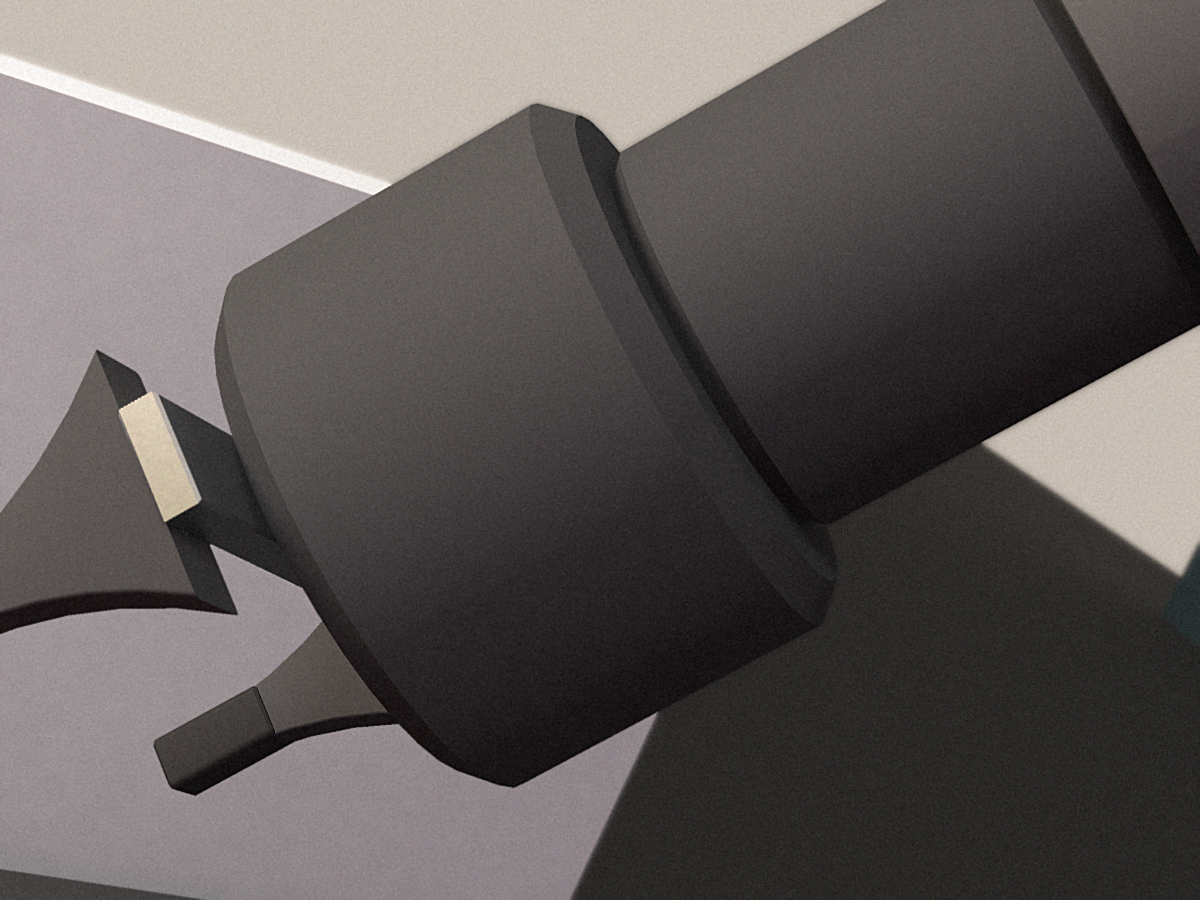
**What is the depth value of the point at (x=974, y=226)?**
396 mm.

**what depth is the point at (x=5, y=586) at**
397 mm.

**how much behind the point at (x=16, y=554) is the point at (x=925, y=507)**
4873 mm.

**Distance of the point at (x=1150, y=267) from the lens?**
399 mm.

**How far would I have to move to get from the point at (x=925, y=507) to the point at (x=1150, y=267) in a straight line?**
4897 mm.

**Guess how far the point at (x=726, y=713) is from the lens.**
3503 mm.

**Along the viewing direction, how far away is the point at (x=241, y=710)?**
490 mm.

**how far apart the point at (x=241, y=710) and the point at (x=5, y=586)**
98 mm.

